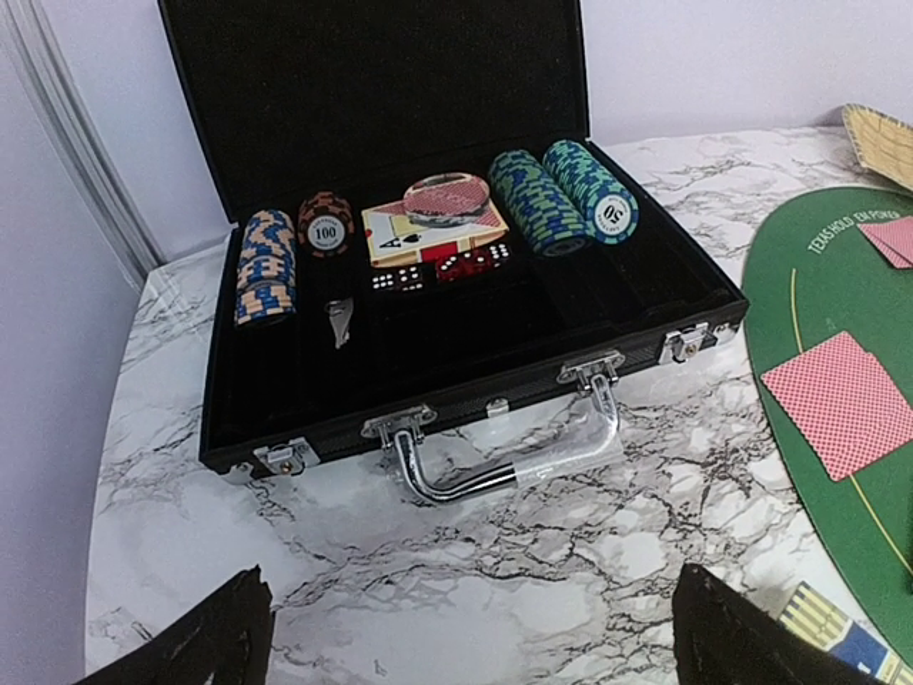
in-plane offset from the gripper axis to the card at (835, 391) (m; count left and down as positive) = -0.211, 0.025
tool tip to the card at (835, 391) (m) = 0.249
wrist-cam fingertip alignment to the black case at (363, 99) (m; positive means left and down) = 0.075, -0.124
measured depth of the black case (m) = 0.307
